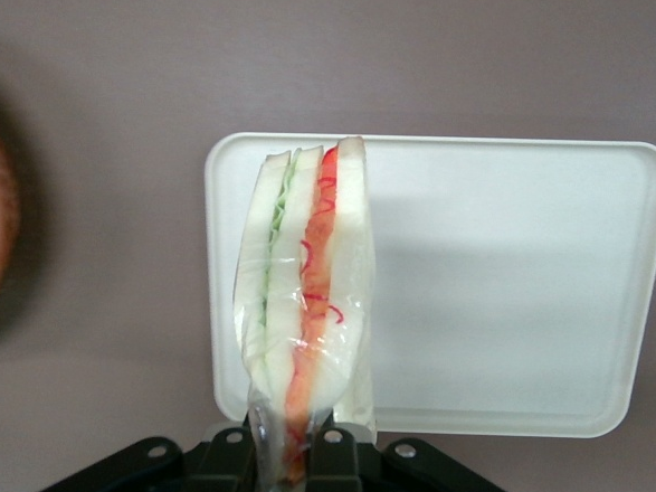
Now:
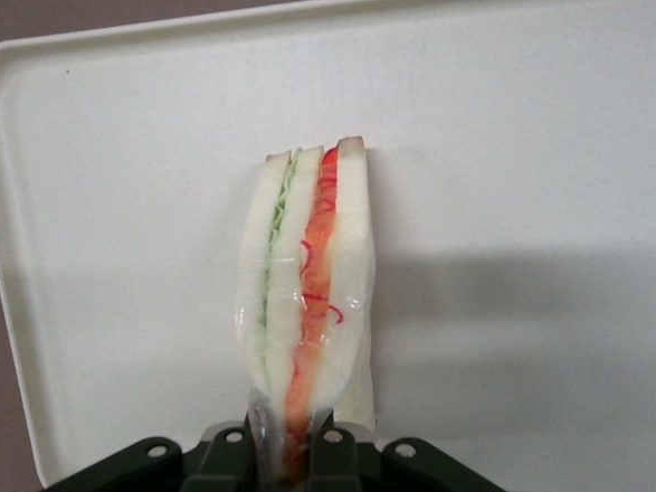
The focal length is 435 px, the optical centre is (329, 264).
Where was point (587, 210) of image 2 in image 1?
[564, 260]
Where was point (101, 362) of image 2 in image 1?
hidden
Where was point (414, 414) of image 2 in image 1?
[456, 367]
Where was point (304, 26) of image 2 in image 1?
[424, 143]
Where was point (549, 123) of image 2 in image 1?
[550, 212]
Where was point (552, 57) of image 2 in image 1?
[555, 178]
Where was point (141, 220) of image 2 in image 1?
hidden
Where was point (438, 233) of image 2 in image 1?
[484, 266]
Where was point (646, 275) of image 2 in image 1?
[589, 297]
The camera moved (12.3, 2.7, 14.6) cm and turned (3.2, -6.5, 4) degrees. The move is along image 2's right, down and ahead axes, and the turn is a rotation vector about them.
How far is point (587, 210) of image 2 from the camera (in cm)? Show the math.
Match in image 1: (564, 260)
Lens distortion: small
With the camera's turn undone = (564, 260) rotated by (-3.2, 6.5, -4) degrees = (632, 266)
Parallax in y = 266 - 210 = 56 px
Pixels from centre = 266 - 264 = 2 px
Depth = (focal length · move down - pixels from centre · move ahead) / parallax = (435 · 2.7 - 2 · 14.6) / 56 = (1174.5 - 29.2) / 56 = 1145.3 / 56 = 20.5 cm
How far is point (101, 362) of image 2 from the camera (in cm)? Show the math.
Match in image 1: hidden, so can't triangulate
Depth by eye ≈ 24.9 cm
